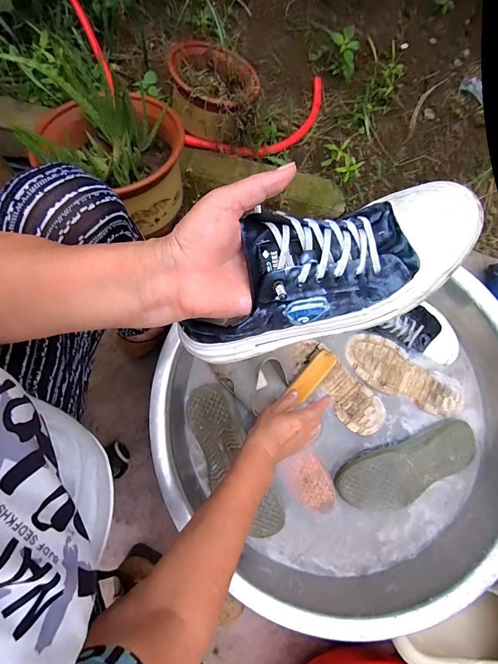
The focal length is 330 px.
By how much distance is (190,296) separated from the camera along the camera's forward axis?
0.765 feet

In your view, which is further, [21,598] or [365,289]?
[365,289]

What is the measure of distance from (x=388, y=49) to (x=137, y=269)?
3.724 feet

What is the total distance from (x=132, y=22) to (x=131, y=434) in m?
1.106

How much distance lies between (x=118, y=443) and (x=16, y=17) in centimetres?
101.1

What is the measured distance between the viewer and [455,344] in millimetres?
635

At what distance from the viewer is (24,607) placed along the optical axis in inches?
7.01

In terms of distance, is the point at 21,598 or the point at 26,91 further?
the point at 26,91

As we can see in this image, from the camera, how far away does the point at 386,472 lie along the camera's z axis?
0.570 meters

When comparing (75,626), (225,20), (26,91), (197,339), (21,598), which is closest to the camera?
(21,598)

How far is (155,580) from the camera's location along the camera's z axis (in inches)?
12.35

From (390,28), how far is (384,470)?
1303 mm

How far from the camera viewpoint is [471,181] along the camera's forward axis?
3.021ft

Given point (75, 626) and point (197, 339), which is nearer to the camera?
point (75, 626)

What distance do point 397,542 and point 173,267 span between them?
0.643m

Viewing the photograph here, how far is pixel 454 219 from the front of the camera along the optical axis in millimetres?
261

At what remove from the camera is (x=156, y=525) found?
2.058 ft

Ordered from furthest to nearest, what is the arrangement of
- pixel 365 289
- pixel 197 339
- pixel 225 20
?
pixel 225 20 > pixel 197 339 > pixel 365 289

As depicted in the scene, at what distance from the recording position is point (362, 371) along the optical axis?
632 millimetres

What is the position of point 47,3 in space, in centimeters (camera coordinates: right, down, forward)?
(-48.7, -79.5, 79.4)

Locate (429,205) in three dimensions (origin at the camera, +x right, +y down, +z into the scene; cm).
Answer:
(14.7, -10.3, 26.8)

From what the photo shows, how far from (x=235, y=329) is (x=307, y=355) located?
0.383 metres

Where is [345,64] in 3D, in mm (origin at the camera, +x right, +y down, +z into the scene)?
(269, -746, 915)
